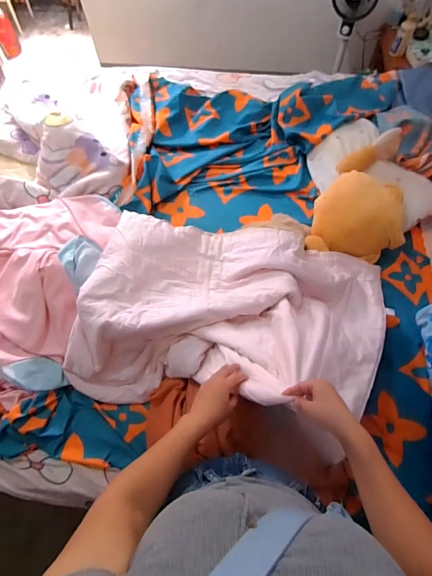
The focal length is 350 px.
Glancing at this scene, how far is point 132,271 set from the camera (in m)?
0.92

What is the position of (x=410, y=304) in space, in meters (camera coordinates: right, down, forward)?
(0.617, 0.054, 1.111)

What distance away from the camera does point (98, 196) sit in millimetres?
1189

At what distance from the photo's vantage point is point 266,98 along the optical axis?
5.495 feet

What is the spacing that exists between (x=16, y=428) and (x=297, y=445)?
68.8cm

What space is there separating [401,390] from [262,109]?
4.018 ft

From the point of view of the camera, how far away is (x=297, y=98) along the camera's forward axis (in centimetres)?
140.1

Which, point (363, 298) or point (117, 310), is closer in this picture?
point (117, 310)

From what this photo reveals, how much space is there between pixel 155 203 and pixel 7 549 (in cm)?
165.5

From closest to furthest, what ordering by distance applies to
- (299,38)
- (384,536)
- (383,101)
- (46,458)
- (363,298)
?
(384,536)
(46,458)
(363,298)
(383,101)
(299,38)

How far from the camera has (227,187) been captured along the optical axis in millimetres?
1328

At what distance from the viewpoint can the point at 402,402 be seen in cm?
100.2

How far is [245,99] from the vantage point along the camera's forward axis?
1517 mm

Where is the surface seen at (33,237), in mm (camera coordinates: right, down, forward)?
(-552, -152, 1056)

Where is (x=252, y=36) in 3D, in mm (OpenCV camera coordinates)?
(224, -1544, 2146)

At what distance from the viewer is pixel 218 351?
802mm

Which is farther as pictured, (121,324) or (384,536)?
(121,324)

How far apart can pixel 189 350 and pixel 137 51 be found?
2.30 meters

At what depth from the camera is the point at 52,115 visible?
123.1 cm

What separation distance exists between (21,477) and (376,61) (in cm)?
266.8

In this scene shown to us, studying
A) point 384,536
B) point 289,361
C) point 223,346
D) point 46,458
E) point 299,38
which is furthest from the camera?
point 299,38

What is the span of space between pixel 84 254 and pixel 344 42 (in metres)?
1.93
